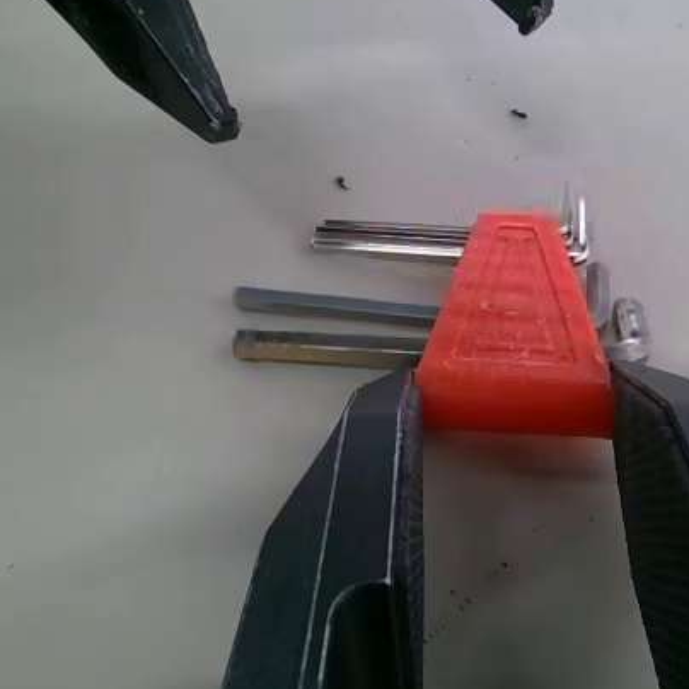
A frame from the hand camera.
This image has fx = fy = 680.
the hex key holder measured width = 2 cm
